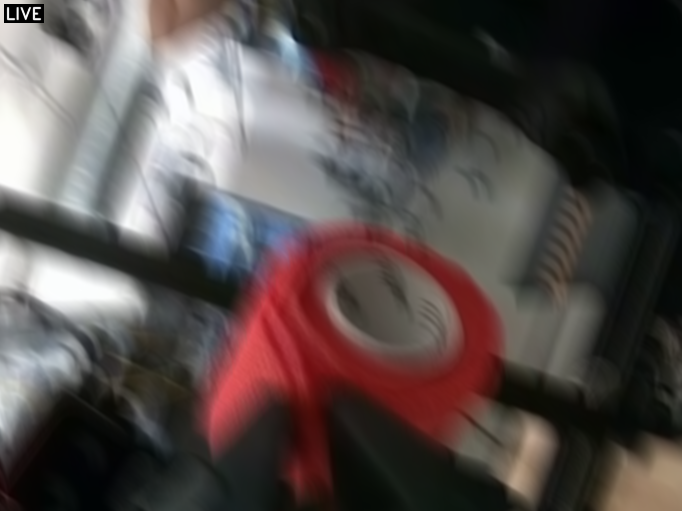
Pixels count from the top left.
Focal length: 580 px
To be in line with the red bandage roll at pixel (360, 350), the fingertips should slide 8 mm right.
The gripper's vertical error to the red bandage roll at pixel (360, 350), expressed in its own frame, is 13 mm up.
